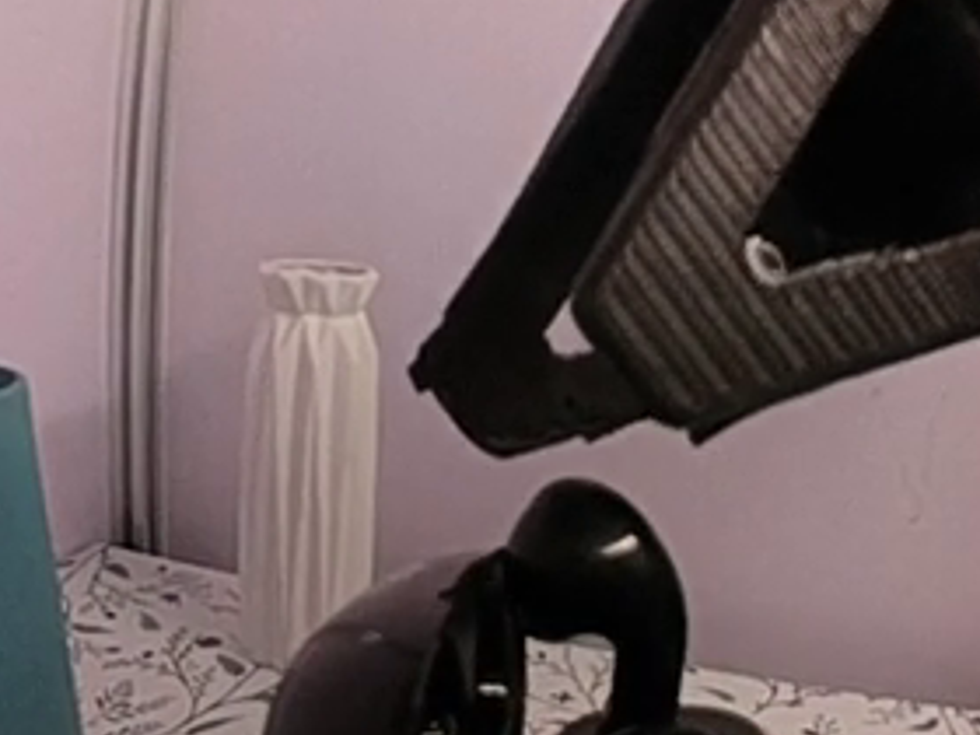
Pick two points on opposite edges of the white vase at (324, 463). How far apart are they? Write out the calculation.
True size ~ 8.0 cm
Edges: (241, 460), (377, 465)
Size in pixels = sqrt((377 - 241)**2 + (465 - 460)**2) = 136 px
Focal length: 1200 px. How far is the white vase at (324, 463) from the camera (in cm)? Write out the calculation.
Distance = focal length * true size / size in pixels = 1200 * 8.0 / 136 = 70.6 cm
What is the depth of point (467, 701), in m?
0.084
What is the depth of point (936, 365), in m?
0.751
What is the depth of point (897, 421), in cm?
76.4
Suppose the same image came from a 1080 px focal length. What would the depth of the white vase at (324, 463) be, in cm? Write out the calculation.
Distance = focal length * true size / size in pixels = 1080 * 8.0 / 136 = 63.5 cm
